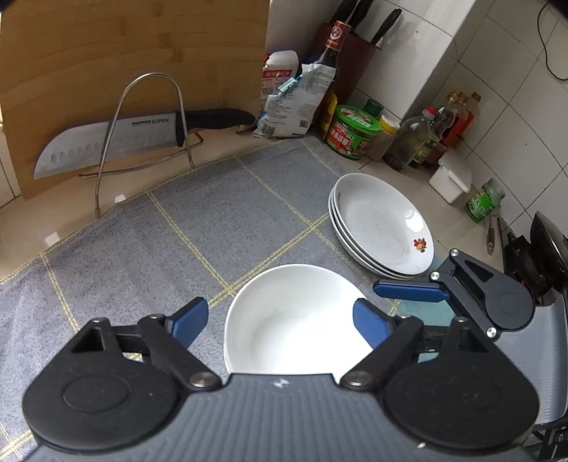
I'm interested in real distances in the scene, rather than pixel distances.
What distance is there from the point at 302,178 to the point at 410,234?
0.20 meters

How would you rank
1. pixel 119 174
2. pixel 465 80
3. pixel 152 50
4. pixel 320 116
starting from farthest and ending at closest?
1. pixel 465 80
2. pixel 320 116
3. pixel 119 174
4. pixel 152 50

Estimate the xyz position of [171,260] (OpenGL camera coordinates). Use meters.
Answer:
(-0.116, -0.022, -0.263)

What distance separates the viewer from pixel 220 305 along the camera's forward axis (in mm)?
254

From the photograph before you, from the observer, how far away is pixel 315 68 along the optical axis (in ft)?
1.28

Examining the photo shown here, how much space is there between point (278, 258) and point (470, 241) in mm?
530

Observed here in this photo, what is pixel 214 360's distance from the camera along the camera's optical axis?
220 millimetres

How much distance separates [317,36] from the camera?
439mm

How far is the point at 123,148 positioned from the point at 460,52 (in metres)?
0.97

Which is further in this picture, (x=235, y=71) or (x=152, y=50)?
(x=235, y=71)

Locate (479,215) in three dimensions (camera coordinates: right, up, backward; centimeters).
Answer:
(57.1, 6.9, -60.2)

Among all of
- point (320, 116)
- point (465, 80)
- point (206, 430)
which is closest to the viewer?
point (206, 430)

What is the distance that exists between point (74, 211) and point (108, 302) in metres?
0.13

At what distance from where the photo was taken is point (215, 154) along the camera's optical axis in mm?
388

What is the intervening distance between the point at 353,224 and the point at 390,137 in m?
0.29

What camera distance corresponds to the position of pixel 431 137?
559 mm

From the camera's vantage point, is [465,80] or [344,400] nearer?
[344,400]

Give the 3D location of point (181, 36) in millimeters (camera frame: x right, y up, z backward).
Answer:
(-115, 235, -224)

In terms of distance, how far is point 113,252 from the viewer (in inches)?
9.46

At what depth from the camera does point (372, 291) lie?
1.084 ft

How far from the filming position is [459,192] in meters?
0.56

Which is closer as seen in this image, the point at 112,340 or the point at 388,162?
the point at 112,340

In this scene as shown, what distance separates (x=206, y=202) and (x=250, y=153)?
13.8 centimetres
